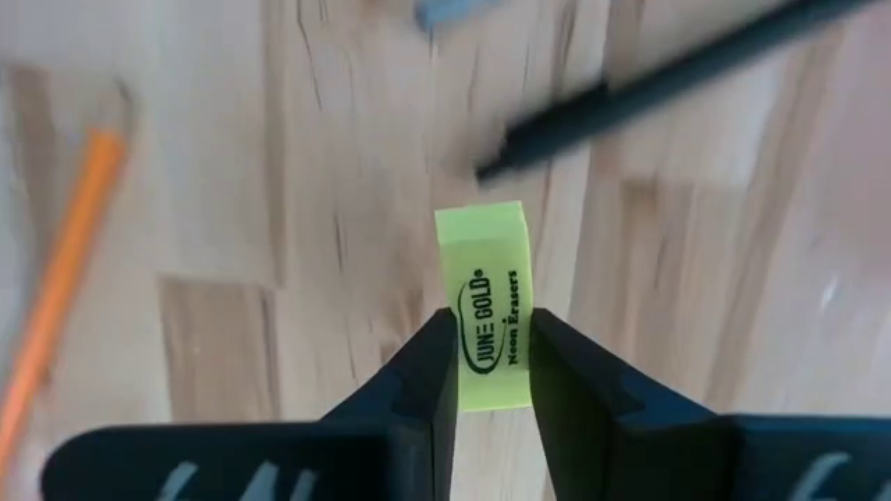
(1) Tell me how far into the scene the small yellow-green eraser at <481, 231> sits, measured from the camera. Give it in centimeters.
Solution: 9.8
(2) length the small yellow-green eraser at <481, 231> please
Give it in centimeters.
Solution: 4.7
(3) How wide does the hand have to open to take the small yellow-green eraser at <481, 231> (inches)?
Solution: 0.7
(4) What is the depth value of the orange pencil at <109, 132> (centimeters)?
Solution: 13.7
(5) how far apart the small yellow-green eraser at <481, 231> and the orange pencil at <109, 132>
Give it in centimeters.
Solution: 12.3
